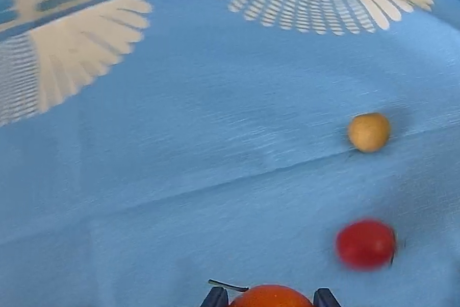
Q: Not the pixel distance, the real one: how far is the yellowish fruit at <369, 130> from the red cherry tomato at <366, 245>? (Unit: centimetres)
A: ~7.6 cm
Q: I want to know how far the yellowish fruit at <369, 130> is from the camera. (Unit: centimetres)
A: ~22.8 cm
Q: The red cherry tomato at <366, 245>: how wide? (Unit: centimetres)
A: ~3.3 cm
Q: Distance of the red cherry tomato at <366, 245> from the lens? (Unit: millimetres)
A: ~198 mm
